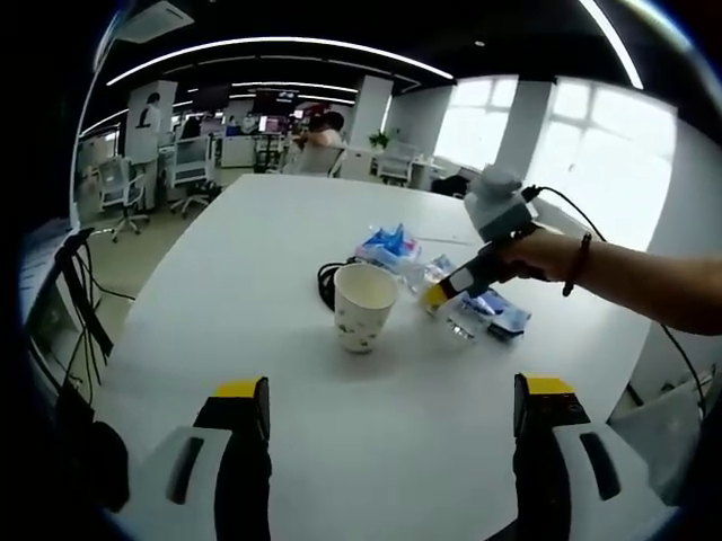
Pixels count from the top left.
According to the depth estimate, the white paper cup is 26.0cm from the camera.
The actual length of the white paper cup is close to 9.8cm.
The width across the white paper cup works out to 5.6cm.
